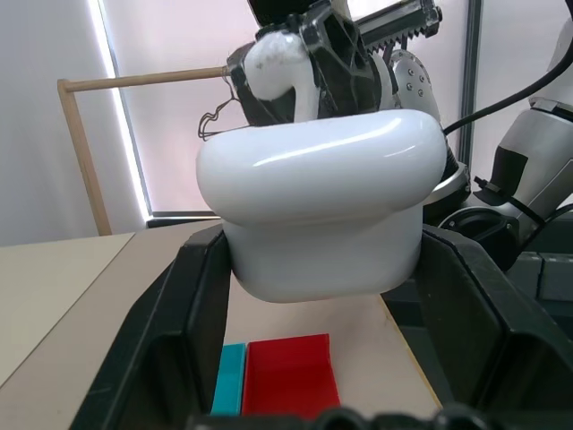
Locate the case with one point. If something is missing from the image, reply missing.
(322, 210)
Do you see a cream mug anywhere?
no
